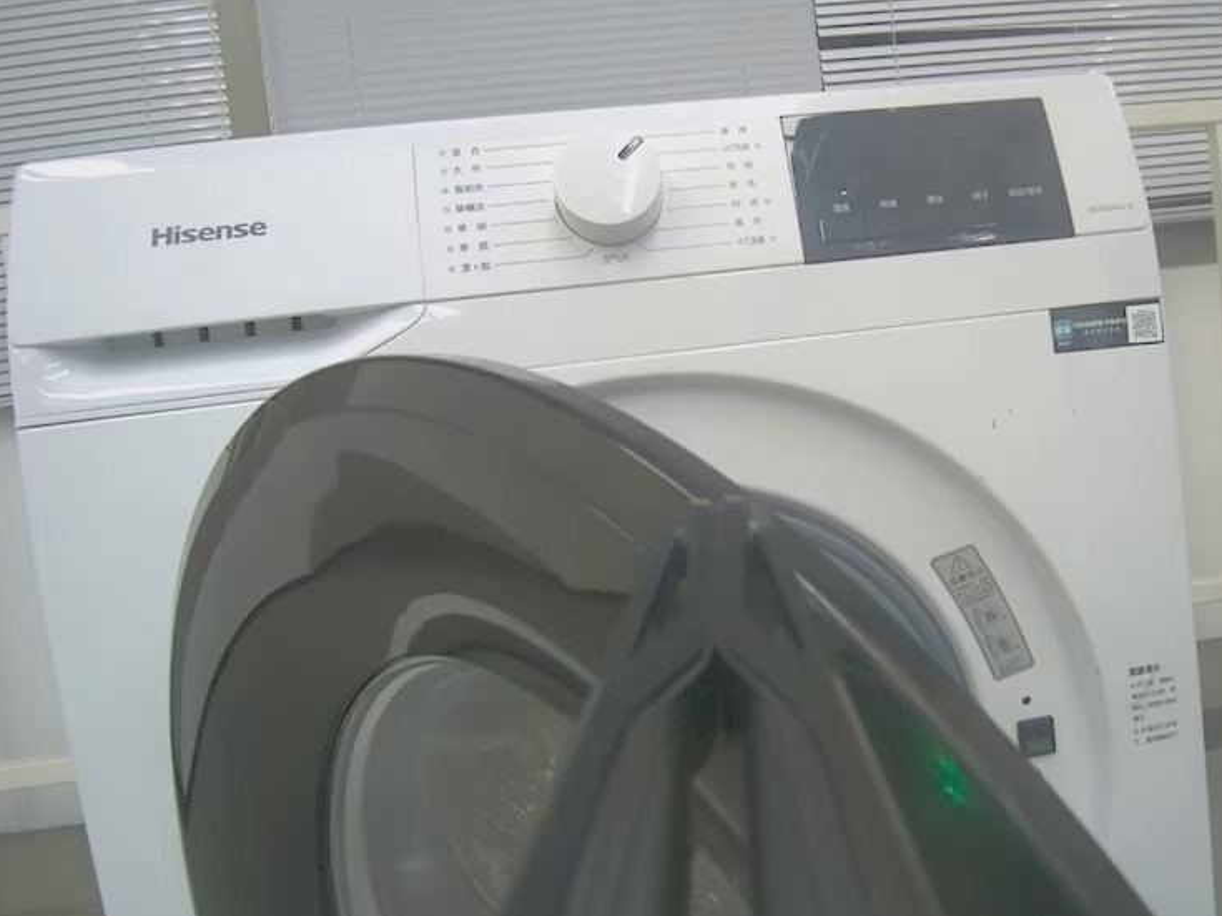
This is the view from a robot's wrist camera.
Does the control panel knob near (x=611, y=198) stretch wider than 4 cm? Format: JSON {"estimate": true}
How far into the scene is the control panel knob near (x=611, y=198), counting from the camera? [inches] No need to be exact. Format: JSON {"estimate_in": 16}
